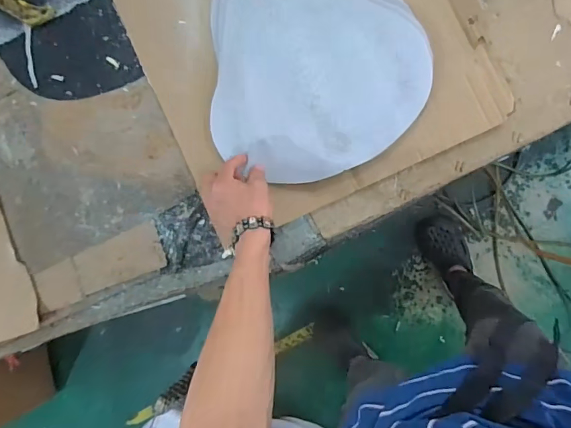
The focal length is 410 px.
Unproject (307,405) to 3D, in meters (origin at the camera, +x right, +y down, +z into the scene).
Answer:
(0.079, 0.599, 1.402)

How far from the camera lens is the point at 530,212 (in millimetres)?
1221

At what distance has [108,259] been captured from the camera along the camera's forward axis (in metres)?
0.75

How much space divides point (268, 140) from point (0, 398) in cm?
138.0

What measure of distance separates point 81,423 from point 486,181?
1704 millimetres

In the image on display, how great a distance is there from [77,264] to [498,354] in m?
0.67

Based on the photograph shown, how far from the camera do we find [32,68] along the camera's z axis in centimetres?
73.8

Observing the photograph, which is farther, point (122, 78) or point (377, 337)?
point (377, 337)

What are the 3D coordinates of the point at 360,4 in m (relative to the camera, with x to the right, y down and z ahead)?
(0.108, -0.299, 0.547)

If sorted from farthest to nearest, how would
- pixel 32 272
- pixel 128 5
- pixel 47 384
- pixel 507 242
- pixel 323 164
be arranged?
pixel 47 384, pixel 507 242, pixel 32 272, pixel 128 5, pixel 323 164

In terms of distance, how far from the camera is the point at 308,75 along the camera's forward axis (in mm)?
590

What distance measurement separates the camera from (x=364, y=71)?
0.56m

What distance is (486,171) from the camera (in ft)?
4.01

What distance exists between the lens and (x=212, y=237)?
72.0 centimetres

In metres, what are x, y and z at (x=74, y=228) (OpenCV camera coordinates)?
(-0.357, 0.019, 0.759)

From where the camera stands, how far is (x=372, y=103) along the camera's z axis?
1.872 ft

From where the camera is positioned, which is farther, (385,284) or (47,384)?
(47,384)

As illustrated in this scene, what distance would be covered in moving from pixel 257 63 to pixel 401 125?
236mm

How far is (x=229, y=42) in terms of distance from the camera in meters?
0.62

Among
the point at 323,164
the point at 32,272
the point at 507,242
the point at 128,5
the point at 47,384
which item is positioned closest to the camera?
the point at 323,164

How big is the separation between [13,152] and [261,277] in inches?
21.38

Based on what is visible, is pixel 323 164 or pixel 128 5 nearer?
pixel 323 164

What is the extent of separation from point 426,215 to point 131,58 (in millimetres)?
954
